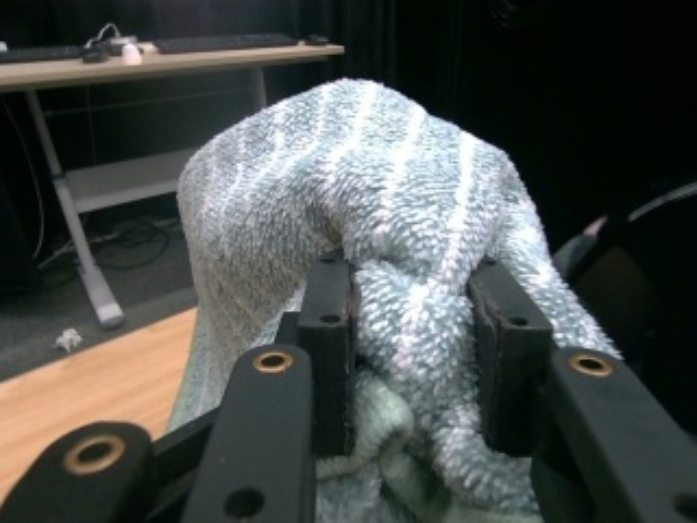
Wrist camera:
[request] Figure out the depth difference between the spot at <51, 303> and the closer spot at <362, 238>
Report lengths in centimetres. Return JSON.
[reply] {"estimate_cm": 149.5}
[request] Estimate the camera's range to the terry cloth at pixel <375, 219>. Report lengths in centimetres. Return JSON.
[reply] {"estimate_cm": 9.2}
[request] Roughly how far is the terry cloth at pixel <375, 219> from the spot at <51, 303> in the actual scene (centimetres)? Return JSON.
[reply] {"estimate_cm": 180.4}
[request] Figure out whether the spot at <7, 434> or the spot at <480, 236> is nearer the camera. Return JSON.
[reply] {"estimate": "spot at <480, 236>"}
